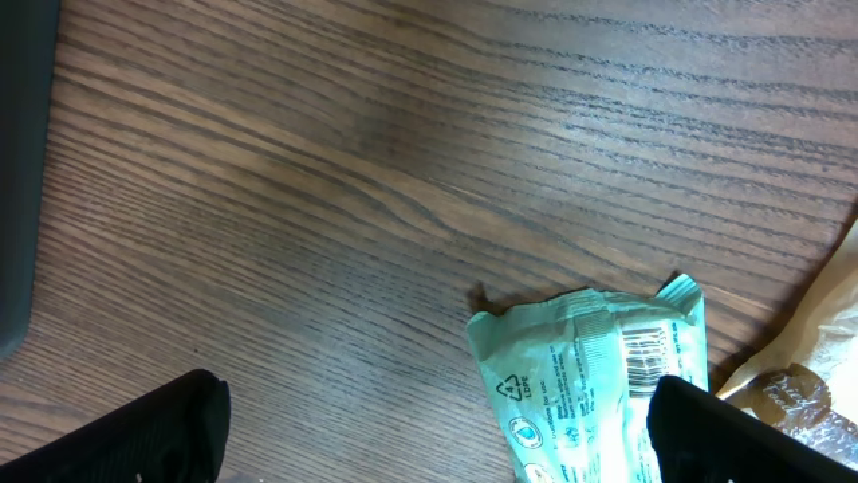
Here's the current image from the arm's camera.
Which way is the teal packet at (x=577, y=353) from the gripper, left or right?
Right
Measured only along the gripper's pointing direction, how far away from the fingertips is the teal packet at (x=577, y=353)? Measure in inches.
1.7 inches
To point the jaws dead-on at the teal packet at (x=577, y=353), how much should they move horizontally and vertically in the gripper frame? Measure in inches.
Right: 2.0 inches and down: 1.0 inches
